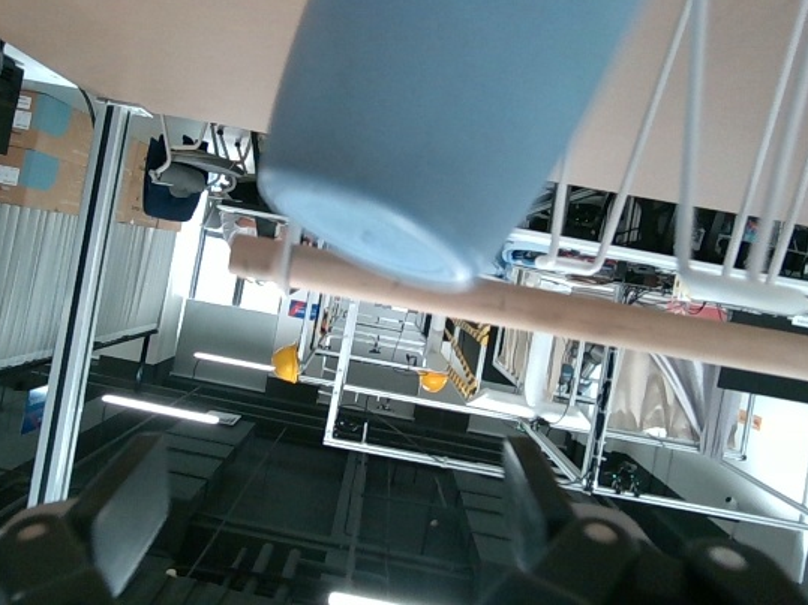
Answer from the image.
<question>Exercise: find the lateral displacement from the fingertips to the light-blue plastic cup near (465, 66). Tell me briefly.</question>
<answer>Roughly 28 mm right.</answer>
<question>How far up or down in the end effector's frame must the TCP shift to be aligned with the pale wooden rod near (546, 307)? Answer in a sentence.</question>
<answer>Shift 44 mm up.</answer>
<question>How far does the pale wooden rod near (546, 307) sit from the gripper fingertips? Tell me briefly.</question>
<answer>Around 79 mm, I'd say.</answer>
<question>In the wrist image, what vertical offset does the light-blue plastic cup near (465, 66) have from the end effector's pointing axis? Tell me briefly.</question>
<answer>Just 102 mm up.</answer>
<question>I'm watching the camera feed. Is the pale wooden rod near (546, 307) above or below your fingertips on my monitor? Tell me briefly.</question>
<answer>The pale wooden rod near (546, 307) appears above the fingertips in the frame.</answer>
